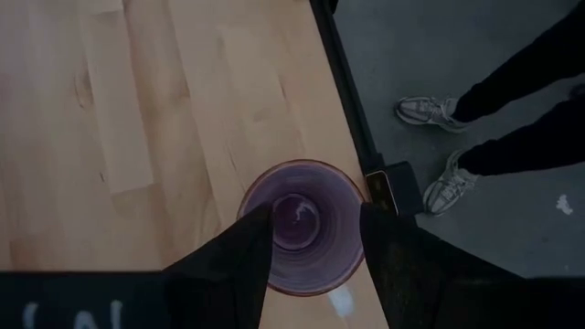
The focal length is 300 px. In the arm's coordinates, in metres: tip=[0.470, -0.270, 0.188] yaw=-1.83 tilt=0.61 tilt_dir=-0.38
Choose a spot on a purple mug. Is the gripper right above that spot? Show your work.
Purple mug: at (302, 224)
Spot straight below the gripper: (291, 234)
Offset right in the image ≈ 0.010 m
Offset up in the image ≈ 0.010 m
Image right, in the arm's axes = (cos(yaw), sin(yaw)) = (cos(-1.83), sin(-1.83)) = (-0.256, -0.967)
Image up, in the arm's axes = (-sin(yaw), cos(yaw)) = (0.967, -0.256)
Move = offset right · image right + offset up · image up = 0.010 · (-0.256, -0.967) + 0.010 · (0.967, -0.256) = (0.007, -0.012) m
New position = tip + move = (0.470, -0.270) + (0.007, -0.012) = (0.477, -0.282) m
Distance to move = √(0.007² + (-0.012)²) = 0.014 m
Lined up (within 0.02 m)? 0.014 < 0.02, so yes
